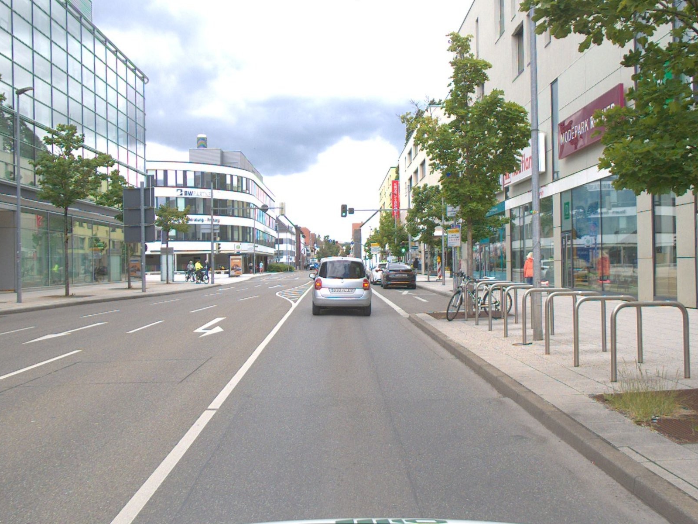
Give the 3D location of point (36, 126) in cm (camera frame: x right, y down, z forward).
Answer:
(-1671, -691, 3782)

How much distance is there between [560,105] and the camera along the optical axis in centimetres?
2648

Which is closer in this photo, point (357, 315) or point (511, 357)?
point (511, 357)

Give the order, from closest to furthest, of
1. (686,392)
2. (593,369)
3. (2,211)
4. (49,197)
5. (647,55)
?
1. (647,55)
2. (686,392)
3. (593,369)
4. (49,197)
5. (2,211)

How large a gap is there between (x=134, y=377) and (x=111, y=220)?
133 ft

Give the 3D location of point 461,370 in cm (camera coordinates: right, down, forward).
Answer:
(159, 146, 997)

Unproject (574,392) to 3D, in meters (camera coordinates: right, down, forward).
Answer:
(2.38, 1.32, 7.43)

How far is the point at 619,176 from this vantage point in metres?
6.58

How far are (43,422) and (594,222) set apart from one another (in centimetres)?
2917

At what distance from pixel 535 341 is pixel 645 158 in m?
6.04

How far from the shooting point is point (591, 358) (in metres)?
9.75

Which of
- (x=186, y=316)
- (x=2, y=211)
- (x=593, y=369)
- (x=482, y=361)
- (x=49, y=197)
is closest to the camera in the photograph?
(x=593, y=369)

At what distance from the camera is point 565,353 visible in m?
10.4

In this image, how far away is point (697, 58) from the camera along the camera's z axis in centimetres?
656

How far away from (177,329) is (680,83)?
480 inches

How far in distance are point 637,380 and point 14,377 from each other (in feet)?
26.5

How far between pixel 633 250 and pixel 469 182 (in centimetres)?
629

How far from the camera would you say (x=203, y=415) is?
22.9 feet

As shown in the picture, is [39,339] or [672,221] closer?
[39,339]

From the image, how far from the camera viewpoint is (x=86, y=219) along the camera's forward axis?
4583cm

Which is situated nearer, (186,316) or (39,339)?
(39,339)

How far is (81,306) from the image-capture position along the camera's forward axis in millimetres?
28199

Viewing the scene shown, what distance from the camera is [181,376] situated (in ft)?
30.3
